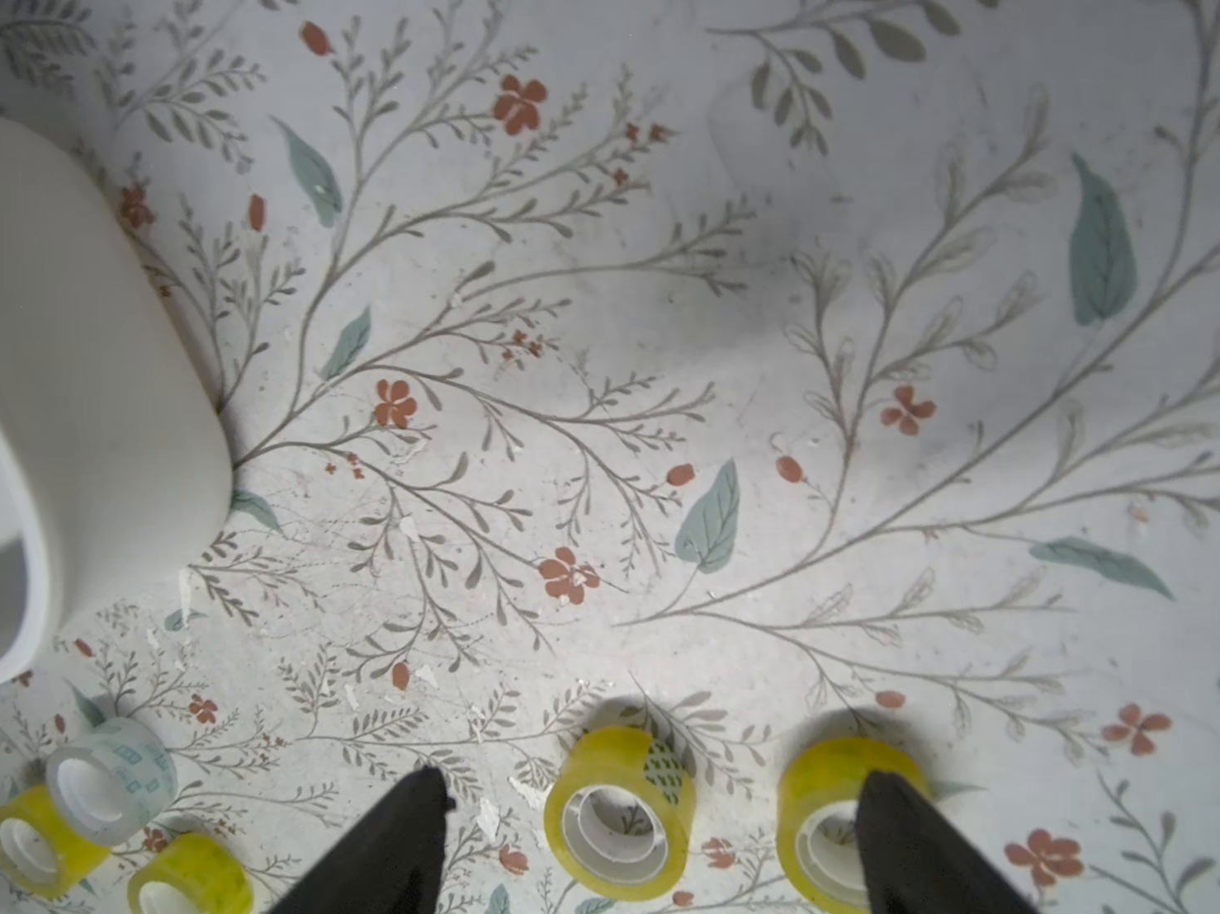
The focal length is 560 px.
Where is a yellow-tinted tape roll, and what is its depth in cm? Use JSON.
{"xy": [613, 816], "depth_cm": 20.0}
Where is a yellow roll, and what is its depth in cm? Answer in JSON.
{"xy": [190, 895], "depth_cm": 23.9}
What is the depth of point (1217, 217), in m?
0.124
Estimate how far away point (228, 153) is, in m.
0.172
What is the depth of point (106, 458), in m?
0.153
